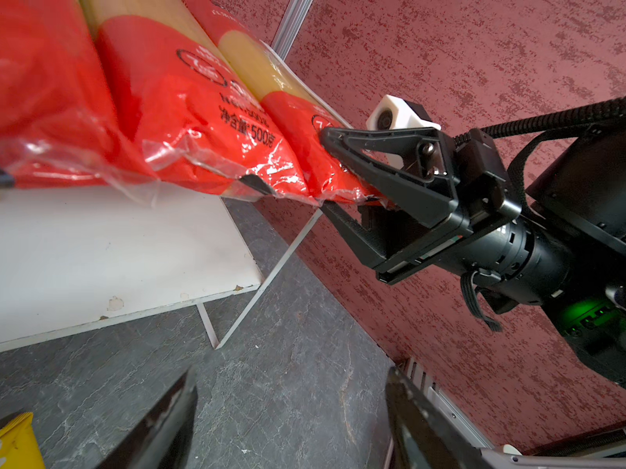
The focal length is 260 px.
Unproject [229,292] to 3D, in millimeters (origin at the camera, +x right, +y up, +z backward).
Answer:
(-96, -61, -292)

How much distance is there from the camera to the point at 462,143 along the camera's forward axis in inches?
6.72

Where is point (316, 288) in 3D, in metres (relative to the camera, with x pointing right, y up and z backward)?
(0.006, -0.125, -0.659)

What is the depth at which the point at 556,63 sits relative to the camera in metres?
0.466

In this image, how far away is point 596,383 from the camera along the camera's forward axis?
0.538m

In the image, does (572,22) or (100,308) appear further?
(572,22)

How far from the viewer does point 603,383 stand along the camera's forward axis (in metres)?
0.534

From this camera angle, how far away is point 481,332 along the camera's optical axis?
1.991 feet

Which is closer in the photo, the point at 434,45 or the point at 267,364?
the point at 267,364

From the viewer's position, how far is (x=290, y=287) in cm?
60.3

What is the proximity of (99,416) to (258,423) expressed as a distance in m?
0.198

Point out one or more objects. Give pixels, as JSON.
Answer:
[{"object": "ribbed black hose", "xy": [577, 111]}]

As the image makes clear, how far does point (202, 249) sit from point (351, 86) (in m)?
0.505

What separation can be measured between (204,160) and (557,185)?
213 mm

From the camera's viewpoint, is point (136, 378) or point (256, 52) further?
point (136, 378)

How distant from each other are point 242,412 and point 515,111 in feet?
2.140

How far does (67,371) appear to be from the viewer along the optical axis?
0.282m

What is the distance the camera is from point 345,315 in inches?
25.80
